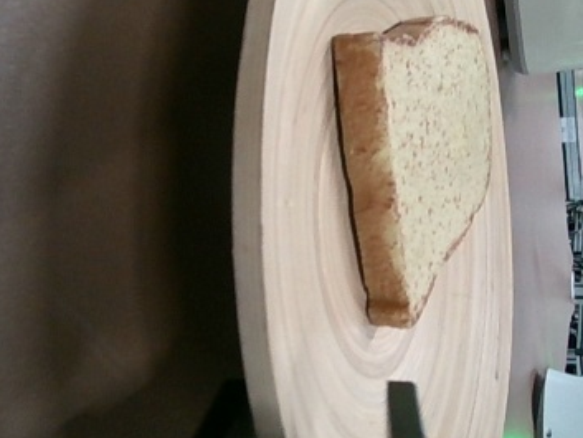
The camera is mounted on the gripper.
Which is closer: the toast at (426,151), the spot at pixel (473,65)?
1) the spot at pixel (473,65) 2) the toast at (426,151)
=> 2)
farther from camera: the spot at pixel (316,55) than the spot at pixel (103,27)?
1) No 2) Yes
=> 2)
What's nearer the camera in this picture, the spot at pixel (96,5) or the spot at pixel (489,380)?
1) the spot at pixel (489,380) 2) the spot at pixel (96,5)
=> 2)
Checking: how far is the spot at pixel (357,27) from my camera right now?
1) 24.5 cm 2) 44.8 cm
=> 1)
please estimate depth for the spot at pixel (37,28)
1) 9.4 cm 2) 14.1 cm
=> 2)
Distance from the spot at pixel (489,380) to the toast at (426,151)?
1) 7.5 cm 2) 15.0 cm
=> 2)
